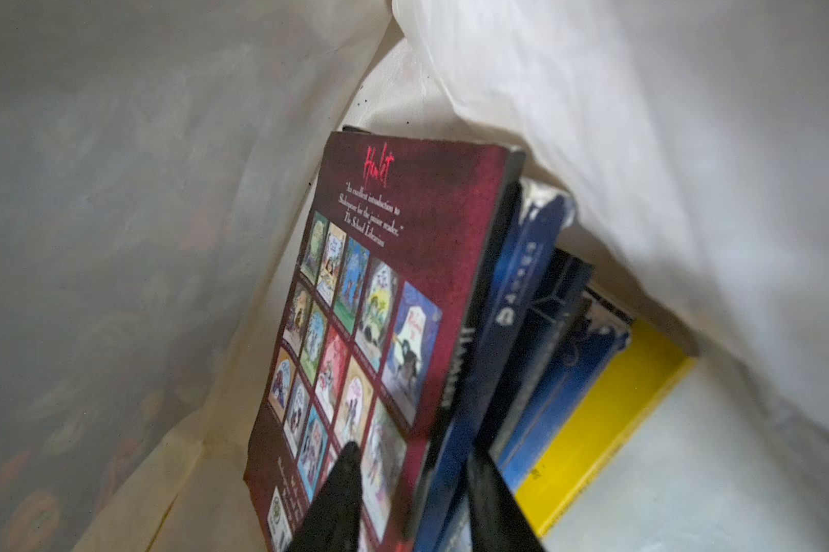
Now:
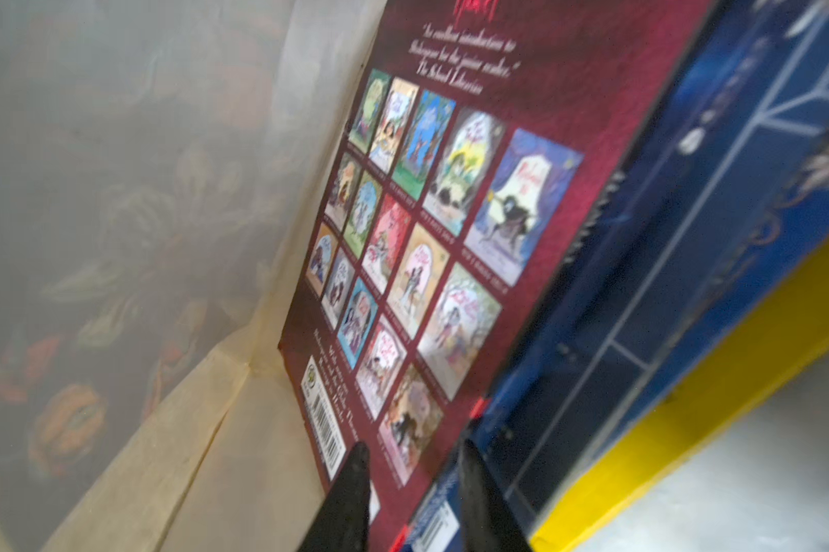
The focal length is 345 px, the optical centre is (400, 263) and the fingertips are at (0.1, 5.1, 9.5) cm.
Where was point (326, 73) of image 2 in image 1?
[276, 198]
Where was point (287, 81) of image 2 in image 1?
[242, 208]
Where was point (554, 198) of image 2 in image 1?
[429, 346]
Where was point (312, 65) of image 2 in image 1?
[264, 195]
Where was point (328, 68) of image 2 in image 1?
[278, 194]
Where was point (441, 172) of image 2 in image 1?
[364, 311]
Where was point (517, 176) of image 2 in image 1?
[408, 322]
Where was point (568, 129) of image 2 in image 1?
[432, 287]
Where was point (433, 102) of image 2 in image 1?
[356, 248]
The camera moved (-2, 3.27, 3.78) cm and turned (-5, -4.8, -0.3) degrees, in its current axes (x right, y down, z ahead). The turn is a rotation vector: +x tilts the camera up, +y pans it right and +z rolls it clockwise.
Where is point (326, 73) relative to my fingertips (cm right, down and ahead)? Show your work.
Same point in image 1: (276, 198)
Lens distortion: small, but non-square pixels can throw off triangulation
Estimated depth: about 16.8 cm
Right of the camera: about -3.6 cm
Down from the camera: about -8.7 cm
From the fingertips = (right, down, depth) - fingertips = (-3.6, -8.7, 16.8) - (0.1, 5.1, 9.5) = (-3.7, -13.8, 7.3) cm
Between the fingers? no
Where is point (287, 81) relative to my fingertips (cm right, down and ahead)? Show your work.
Same point in image 1: (242, 208)
Lens distortion: small
With the camera's turn undone = (242, 208) rotated by (5, 4.8, 0.3) degrees = (274, 178)
Disparity in y = 178 - 81 = 97 px
Pixels from centre = 178 - 263 = -85 px
Depth = (focal length * move down - pixels from centre * move ahead) / disparity = (345 * 3.27 - (-85) * 3.78) / 97 = (1128.15 - (-321.3)) / 97 = 1449.45 / 97 = 14.9 cm
Right of the camera: about -4.9 cm
Down from the camera: about -7.4 cm
From the fingertips = (right, down, depth) - fingertips = (-4.9, -7.4, 14.9) - (0.1, 5.1, 9.5) = (-5.0, -12.5, 5.4) cm
Between the fingers? no
